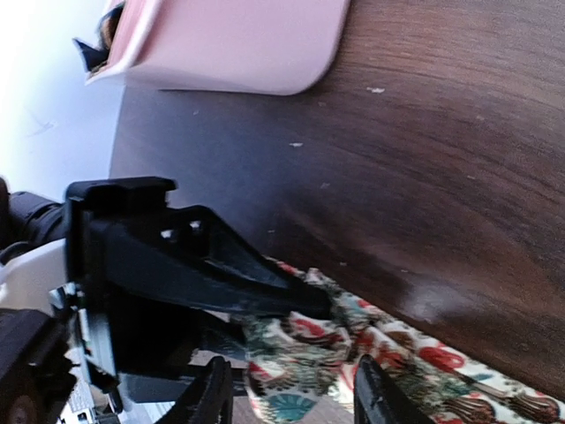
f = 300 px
Q: How far forward along the tool axis does the fabric near (303,358) sit relative to the gripper's fingertips (millimetres)?
A: About 6 millimeters.
